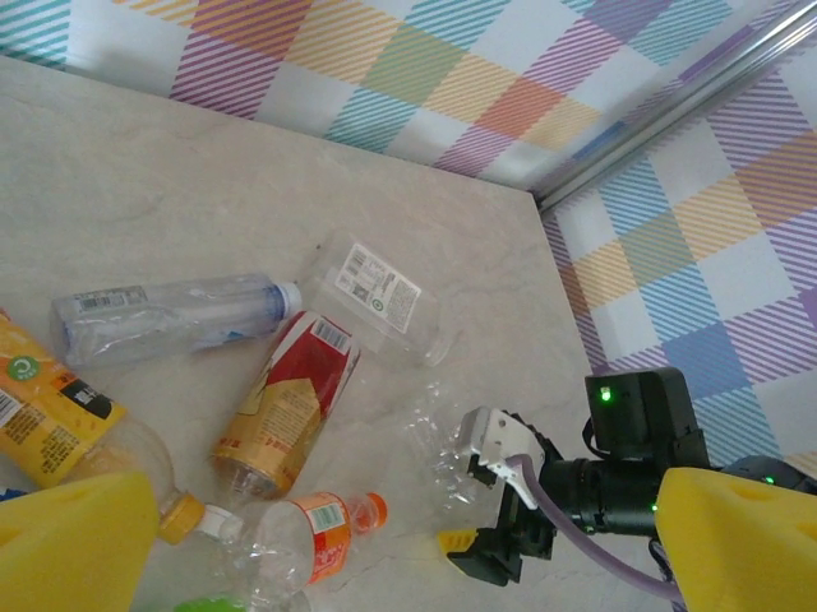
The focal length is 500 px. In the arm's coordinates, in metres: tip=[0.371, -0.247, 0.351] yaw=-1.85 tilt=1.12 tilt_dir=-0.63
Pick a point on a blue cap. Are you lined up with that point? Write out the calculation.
Blue cap: at (291, 298)
Going straight down, the gripper lands at: (107, 578)
Error right in the image ≈ 0.078 m
Error up in the image ≈ 0.214 m
Image right, in the arm's axes = (cos(yaw), sin(yaw)) = (cos(-1.85), sin(-1.85)) = (-0.276, -0.961)
Image up, in the arm's axes = (-sin(yaw), cos(yaw)) = (0.961, -0.276)
Move = error right × image right + error up × image up = 0.078 × (-0.276, -0.961) + 0.214 × (0.961, -0.276) = (0.184, -0.134) m
New position = tip + move = (0.371, -0.247) + (0.184, -0.134) = (0.555, -0.381) m
Length of the move = √(0.184² + (-0.134)²) = 0.228 m
Lined up (within 0.02 m)? 0.228 ≥ 0.02, so no
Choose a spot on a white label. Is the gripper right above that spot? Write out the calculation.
White label: at (377, 293)
Going straight down, the gripper lands at: (107, 578)
Error right in the image ≈ 0.159 m
Error up in the image ≈ 0.244 m
Image right, in the arm's axes = (cos(yaw), sin(yaw)) = (cos(-1.85), sin(-1.85)) = (-0.276, -0.961)
Image up, in the arm's axes = (-sin(yaw), cos(yaw)) = (0.961, -0.276)
Move = error right × image right + error up × image up = 0.159 × (-0.276, -0.961) + 0.244 × (0.961, -0.276) = (0.191, -0.220) m
New position = tip + move = (0.371, -0.247) + (0.191, -0.220) = (0.562, -0.467) m
Length of the move = √(0.191² + (-0.220)²) = 0.291 m
Lined up (within 0.02 m)? 0.291 ≥ 0.02, so no
